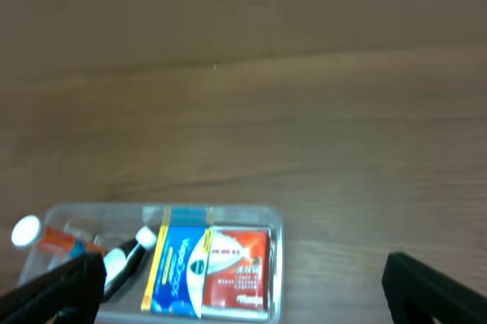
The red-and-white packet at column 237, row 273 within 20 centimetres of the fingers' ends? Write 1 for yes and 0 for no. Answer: 0
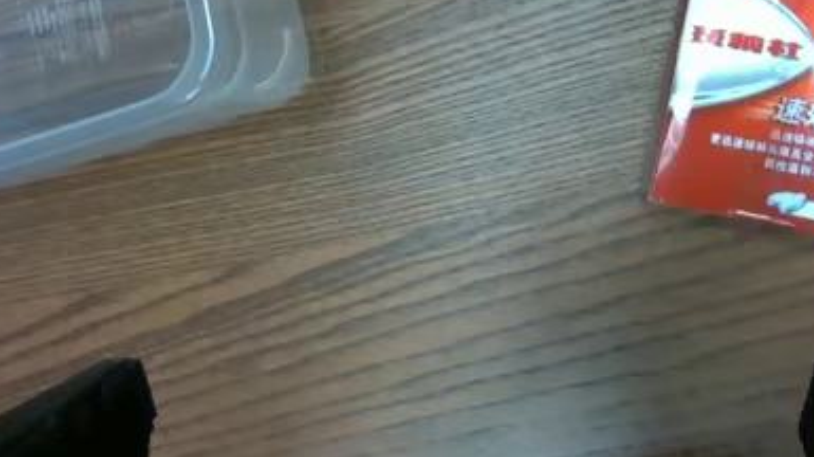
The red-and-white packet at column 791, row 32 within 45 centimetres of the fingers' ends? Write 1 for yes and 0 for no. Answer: 1
